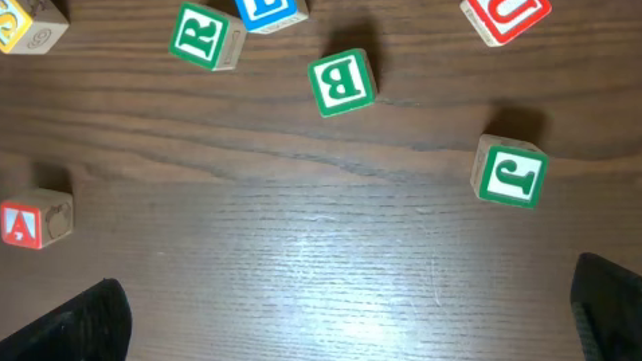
Input: What lateral correction lines the TCP up with the wooden block @ (36, 214) (m)? Roughly is fine. Tell me briefly.
Output: My estimate is 0.19 metres to the left.
Input: What lateral correction lines the TCP up with the pale pineapple block @ (24, 26) (m)? Roughly is fine. Tell me briefly.
Output: My estimate is 0.18 metres to the left.
Input: How far ahead of the fingertips is the wooden block @ (36, 214), measured along the gripper's pointing direction (m)? Roughly is fine. Tell me briefly.
Output: Close to 0.16 metres.
Input: Tool tip moves 0.1 metres along its heading. Still short of the pale pineapple block @ (24, 26) afterwards? (Y/N)
Output: Y
